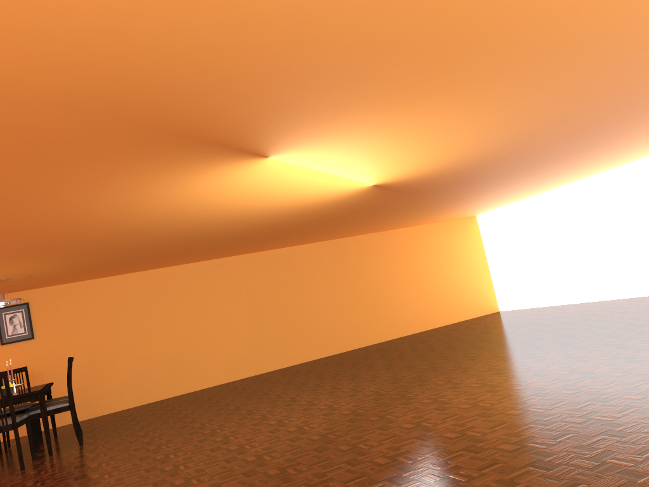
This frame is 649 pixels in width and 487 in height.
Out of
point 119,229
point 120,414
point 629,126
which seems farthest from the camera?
point 120,414

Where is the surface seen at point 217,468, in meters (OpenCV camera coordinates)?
(-0.61, 1.29, 3.23)

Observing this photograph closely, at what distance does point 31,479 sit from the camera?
13.4 ft

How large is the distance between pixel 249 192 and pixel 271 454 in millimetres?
1863

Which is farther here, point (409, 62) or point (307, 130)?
point (307, 130)

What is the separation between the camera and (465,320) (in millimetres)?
9427

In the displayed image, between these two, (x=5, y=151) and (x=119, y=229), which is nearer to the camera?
(x=5, y=151)

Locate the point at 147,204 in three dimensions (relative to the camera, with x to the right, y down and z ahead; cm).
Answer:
(-122, -27, 389)

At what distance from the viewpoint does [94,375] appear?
7098 mm

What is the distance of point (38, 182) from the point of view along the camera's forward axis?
9.55ft

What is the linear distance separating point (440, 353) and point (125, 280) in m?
4.19

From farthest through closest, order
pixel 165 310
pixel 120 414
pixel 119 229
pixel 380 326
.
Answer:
1. pixel 380 326
2. pixel 165 310
3. pixel 120 414
4. pixel 119 229

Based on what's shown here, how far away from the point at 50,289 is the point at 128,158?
16.4ft

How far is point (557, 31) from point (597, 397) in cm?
189

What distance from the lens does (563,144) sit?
4991 mm

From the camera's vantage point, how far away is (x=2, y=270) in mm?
5218

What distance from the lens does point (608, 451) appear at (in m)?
2.20

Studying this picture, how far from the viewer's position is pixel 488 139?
4.13 meters

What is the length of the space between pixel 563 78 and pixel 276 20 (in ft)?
6.34

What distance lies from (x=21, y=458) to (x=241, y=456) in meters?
2.25

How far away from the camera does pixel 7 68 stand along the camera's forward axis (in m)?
1.74

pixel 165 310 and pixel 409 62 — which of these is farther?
pixel 165 310

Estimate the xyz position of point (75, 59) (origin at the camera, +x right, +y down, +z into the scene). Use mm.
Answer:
(-787, -581, 1773)
